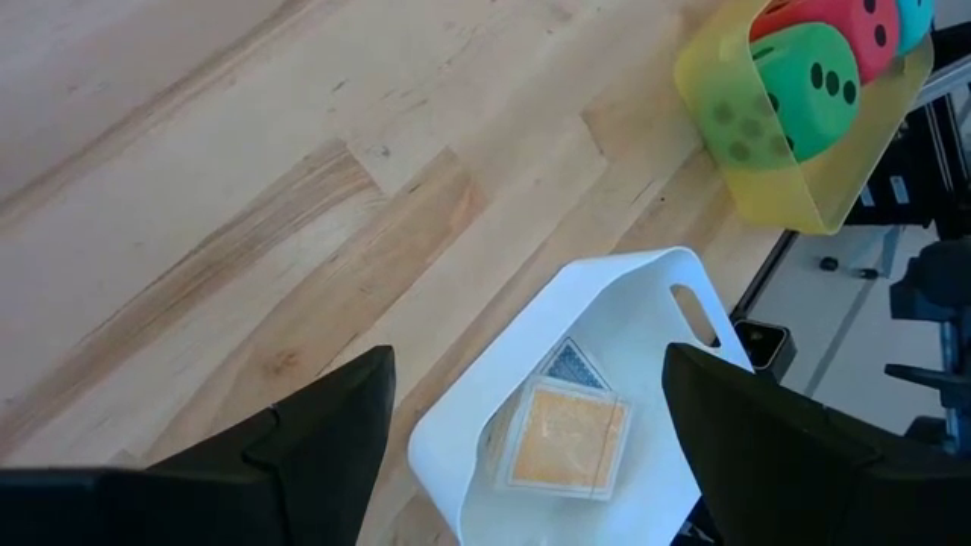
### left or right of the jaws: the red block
For the red block, it's right.

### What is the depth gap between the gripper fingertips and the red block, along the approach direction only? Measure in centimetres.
30.1 centimeters forward.

